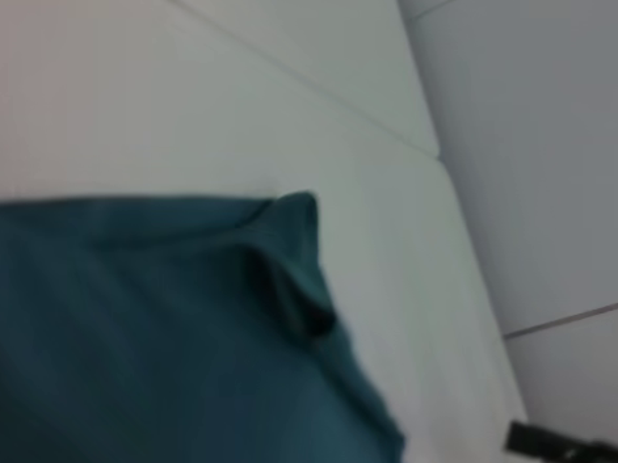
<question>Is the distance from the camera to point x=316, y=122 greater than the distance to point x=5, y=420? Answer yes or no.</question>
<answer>Yes</answer>
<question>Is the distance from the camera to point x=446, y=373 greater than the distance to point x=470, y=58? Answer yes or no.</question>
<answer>No</answer>
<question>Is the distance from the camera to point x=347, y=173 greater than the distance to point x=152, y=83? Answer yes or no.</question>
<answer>Yes</answer>
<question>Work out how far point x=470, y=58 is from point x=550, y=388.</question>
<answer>~37.1 cm</answer>
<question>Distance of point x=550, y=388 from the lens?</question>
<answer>~83.3 cm</answer>
